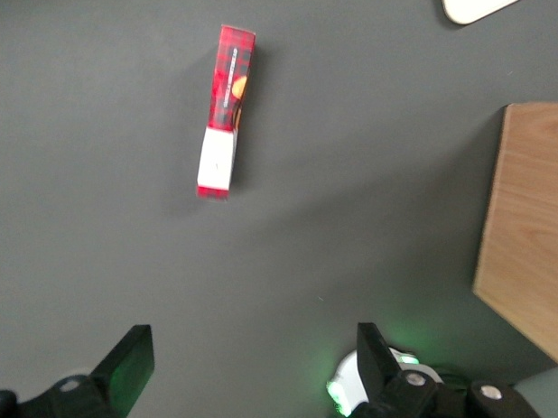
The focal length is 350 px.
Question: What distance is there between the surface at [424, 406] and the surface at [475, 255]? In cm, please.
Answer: Just about 65.1 centimetres.

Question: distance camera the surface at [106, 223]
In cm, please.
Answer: Roughly 55.8 centimetres from the viewpoint.

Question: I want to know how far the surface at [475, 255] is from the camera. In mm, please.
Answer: Looks like 652 millimetres.

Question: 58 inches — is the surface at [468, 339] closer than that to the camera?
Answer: Yep.

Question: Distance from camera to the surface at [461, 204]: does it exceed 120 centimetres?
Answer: Nope.

